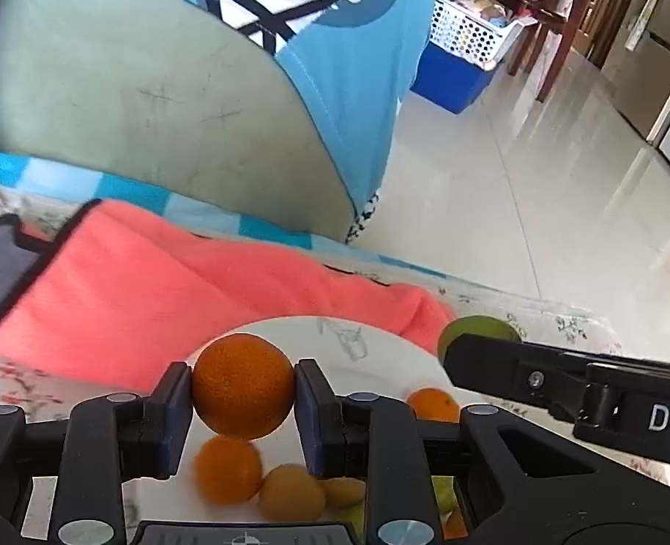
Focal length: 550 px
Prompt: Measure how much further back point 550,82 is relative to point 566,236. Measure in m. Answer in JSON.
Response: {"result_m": 0.89}

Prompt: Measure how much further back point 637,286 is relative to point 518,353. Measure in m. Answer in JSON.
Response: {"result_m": 1.16}

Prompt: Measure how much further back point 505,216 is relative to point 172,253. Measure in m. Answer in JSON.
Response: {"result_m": 1.01}

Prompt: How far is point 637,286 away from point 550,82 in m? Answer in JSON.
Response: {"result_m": 1.29}

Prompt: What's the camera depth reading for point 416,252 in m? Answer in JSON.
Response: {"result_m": 1.06}

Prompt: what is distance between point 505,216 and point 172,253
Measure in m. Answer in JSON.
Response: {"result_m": 1.14}

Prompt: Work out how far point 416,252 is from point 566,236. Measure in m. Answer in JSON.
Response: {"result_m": 0.56}

